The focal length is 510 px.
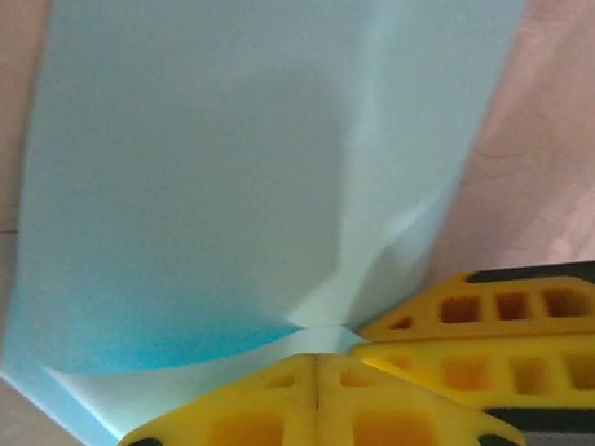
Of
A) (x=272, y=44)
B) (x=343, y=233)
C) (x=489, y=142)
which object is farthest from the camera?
(x=489, y=142)

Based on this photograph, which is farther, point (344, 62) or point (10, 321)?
point (344, 62)

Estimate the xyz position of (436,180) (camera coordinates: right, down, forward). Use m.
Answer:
(0.036, -0.011, 0.130)

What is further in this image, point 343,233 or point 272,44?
point 343,233

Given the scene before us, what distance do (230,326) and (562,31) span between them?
0.440 feet

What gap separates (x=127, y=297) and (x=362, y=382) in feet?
0.130

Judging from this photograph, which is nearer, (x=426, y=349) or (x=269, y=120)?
(x=269, y=120)

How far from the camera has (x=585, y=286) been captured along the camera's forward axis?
0.120 m

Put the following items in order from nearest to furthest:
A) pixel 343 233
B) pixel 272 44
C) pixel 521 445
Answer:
1. pixel 521 445
2. pixel 272 44
3. pixel 343 233

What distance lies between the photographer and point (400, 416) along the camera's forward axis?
73 millimetres

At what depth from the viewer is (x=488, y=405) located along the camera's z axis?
98 millimetres

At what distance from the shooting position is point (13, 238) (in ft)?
0.225

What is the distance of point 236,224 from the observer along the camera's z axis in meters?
0.092

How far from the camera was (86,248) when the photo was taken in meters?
0.075

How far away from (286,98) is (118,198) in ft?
0.112

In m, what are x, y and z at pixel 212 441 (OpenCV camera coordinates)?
(-0.011, 0.029, 0.071)

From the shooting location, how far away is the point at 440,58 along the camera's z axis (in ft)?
0.380

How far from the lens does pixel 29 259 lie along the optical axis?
0.071m

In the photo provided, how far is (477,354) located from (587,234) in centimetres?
15.1

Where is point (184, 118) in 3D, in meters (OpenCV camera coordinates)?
(-0.018, -0.016, 0.079)

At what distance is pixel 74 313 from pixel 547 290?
0.104 meters

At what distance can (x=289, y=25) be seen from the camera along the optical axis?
0.086 meters
